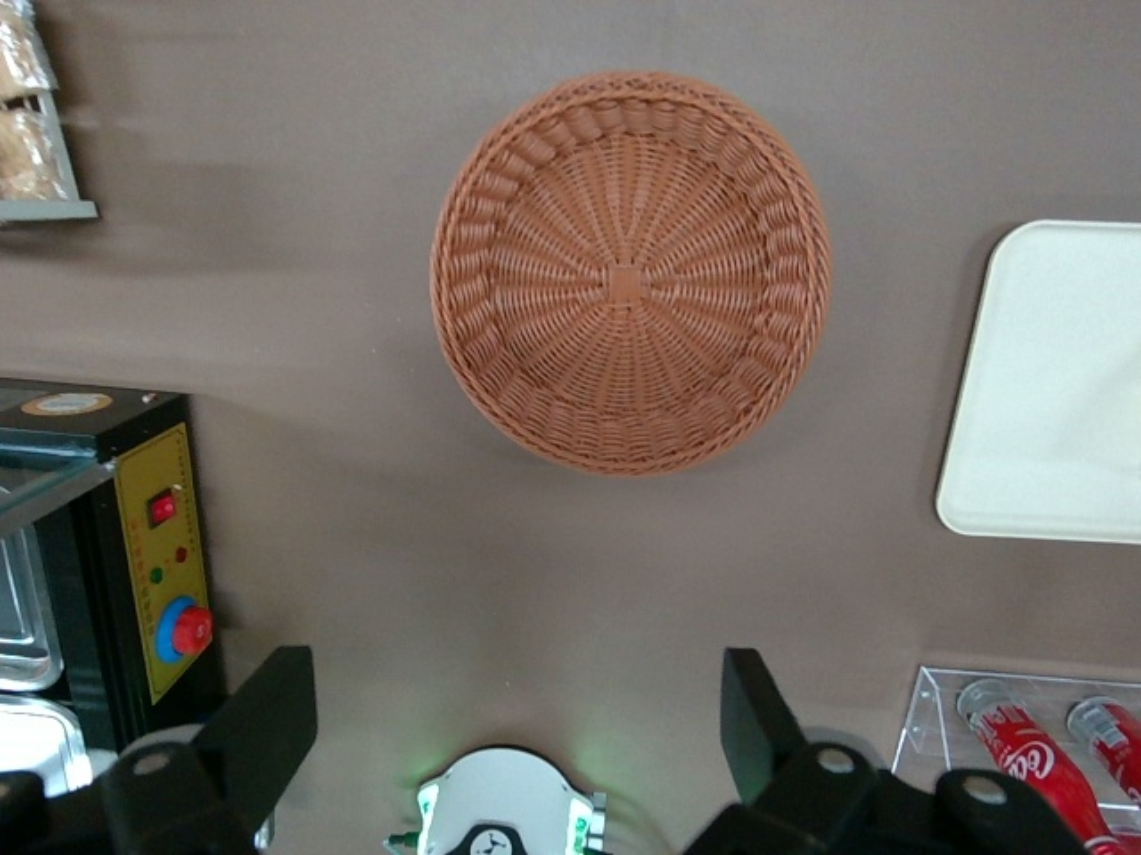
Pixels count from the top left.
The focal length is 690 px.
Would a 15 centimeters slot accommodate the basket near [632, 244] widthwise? No
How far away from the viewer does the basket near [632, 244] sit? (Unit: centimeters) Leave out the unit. 53.5
